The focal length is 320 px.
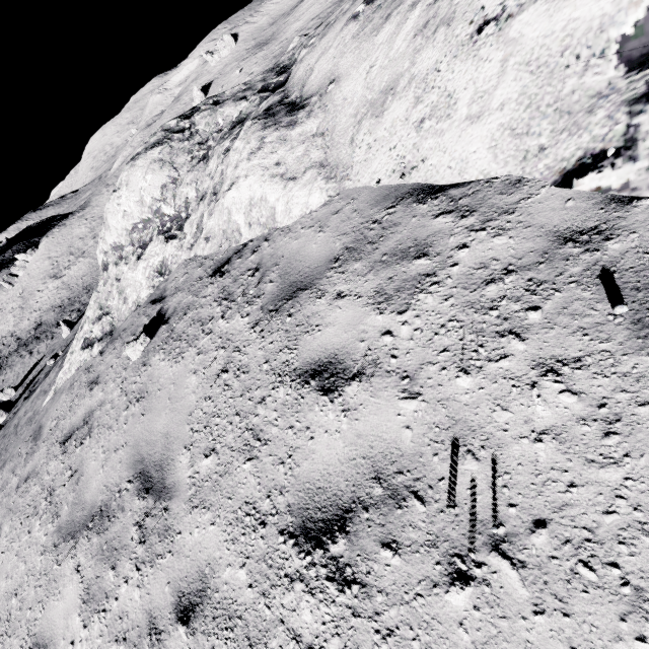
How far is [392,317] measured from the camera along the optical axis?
2510mm

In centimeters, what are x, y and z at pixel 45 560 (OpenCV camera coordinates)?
(-354, 299, 411)

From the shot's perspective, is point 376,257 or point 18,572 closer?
point 376,257

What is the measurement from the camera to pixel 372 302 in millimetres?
2707

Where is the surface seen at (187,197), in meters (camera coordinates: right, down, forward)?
(-3.01, -2.78, 7.10)

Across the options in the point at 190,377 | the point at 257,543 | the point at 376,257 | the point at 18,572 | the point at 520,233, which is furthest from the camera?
the point at 18,572

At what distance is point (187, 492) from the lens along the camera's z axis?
10.0ft

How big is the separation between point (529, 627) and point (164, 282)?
287 inches

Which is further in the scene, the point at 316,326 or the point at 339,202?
the point at 339,202

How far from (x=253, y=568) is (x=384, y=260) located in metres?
2.56

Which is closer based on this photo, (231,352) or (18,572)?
(231,352)

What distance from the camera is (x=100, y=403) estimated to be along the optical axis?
552 cm

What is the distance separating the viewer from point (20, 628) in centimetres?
375

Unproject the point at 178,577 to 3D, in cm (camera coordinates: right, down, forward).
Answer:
(-119, 207, 265)

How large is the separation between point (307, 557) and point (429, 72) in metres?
4.31

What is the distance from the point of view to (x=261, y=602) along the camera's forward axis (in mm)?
2131

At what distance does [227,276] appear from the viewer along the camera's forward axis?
478 cm

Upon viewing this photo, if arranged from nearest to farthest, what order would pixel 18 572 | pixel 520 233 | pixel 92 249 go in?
pixel 520 233 < pixel 18 572 < pixel 92 249

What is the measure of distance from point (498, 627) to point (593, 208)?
2.29m

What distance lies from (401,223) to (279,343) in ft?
5.29

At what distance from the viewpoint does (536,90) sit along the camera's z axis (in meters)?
2.40

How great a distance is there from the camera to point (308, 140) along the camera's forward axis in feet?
15.2

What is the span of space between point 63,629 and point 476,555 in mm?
4231
